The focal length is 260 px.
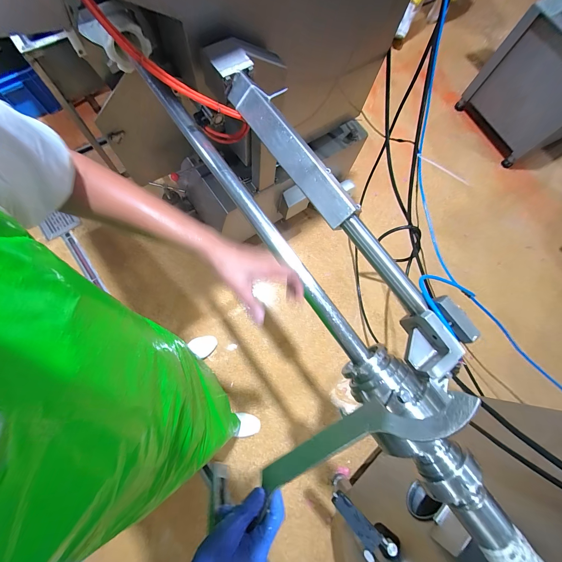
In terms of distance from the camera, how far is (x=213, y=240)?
38.5 centimetres

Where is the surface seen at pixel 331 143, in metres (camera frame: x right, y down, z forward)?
(0.245, -0.666, 1.262)

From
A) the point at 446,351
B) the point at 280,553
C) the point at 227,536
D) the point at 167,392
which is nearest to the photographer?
the point at 227,536

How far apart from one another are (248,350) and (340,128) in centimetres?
119.3

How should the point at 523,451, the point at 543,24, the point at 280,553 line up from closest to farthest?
the point at 523,451, the point at 280,553, the point at 543,24

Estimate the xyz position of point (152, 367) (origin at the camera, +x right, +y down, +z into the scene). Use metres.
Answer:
(-0.155, 0.104, 0.314)

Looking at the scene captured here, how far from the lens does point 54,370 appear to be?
18.1 cm

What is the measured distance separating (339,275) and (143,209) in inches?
52.25

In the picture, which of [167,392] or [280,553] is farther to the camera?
[280,553]

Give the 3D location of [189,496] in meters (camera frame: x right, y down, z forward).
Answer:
(-0.489, 1.150, 1.388)

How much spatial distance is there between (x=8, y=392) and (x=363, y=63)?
1296 millimetres

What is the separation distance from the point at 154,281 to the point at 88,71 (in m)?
0.932

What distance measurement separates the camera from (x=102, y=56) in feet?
2.128

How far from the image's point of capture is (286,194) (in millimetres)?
1206

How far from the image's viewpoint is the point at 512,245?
1.693 m

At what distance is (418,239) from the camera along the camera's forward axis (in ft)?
3.878

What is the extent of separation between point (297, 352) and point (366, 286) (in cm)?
56.8

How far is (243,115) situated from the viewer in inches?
22.07

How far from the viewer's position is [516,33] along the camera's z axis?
4.674 ft

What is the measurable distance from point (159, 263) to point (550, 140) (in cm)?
249.3

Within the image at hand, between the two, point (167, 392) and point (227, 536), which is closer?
point (227, 536)

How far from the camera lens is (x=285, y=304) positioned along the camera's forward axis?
150.3 centimetres

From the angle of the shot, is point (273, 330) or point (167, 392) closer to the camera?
point (167, 392)
